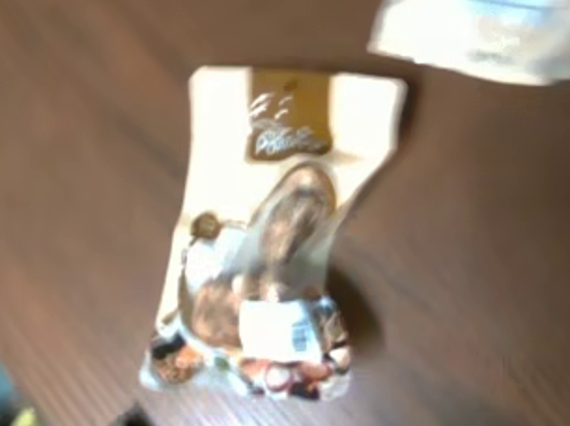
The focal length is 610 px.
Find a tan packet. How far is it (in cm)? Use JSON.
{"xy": [294, 127], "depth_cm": 41.9}
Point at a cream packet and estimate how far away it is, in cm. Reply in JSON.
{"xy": [488, 15], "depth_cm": 37.4}
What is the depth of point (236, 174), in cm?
44.1
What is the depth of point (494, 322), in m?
0.391
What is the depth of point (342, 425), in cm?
40.5
